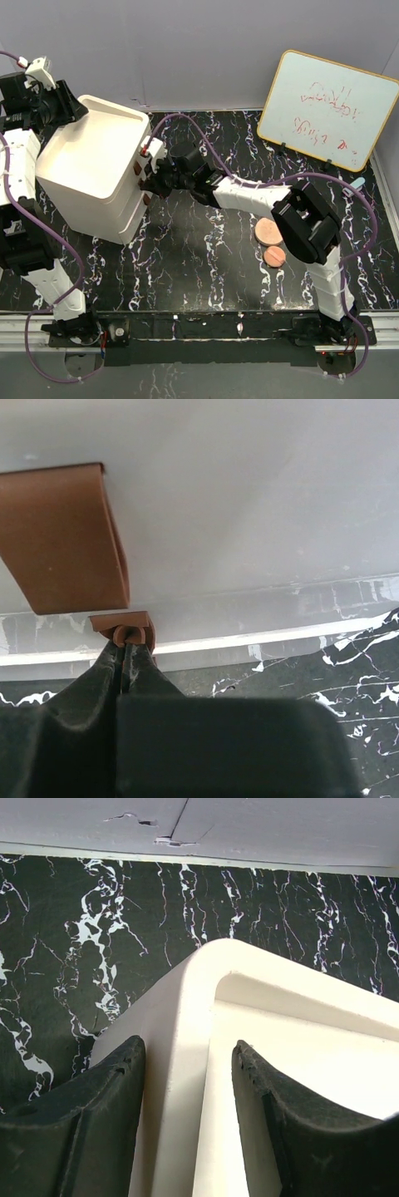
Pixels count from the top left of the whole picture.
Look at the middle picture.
Checking: how far is the point at (x=347, y=422) from my camera right now in mm? No need to be exact. Digits only.
65

Give me the depth of the point at (x=168, y=618). I need it in mm. No need to be exact. Digits only.
140

Which one is farther, camera-wise: the point at (x=74, y=688) or the small brown drawer knob at (x=130, y=630)?
small brown drawer knob at (x=130, y=630)

Is it the case that the larger brown handle at (x=49, y=536) lies farther from the camera than the point at (x=286, y=525)?
No.

Compared with the point at (x=323, y=511), is the point at (x=324, y=565) farther from the camera?
Yes.

How much distance separates the camera from the point at (x=203, y=672) in mm? No need to be exact. Digits only.
254

Compute the norm of the vector from the larger brown handle at (x=49, y=536) to the point at (x=347, y=422). I need it in mm. No need to be exact. Digits only.
58

